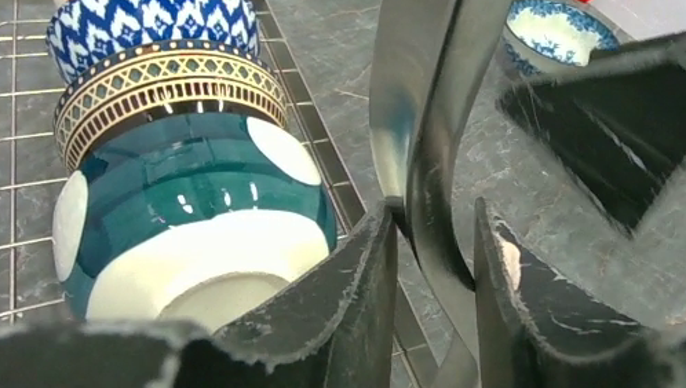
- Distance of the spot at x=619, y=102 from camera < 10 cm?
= nope
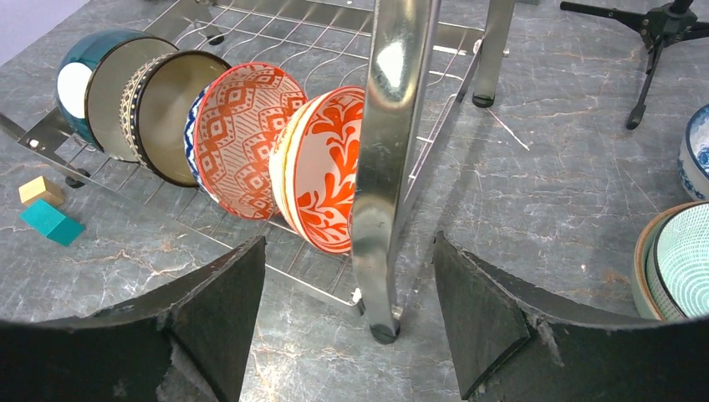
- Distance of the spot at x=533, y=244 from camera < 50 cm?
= yep
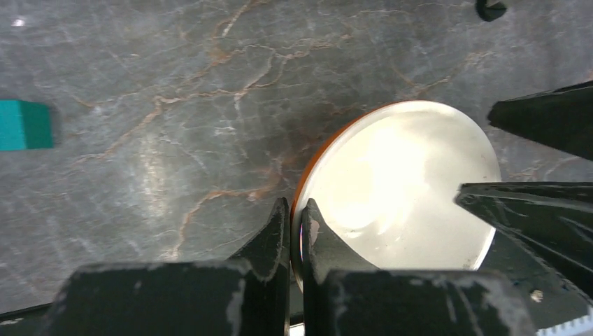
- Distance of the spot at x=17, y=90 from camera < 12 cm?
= nope
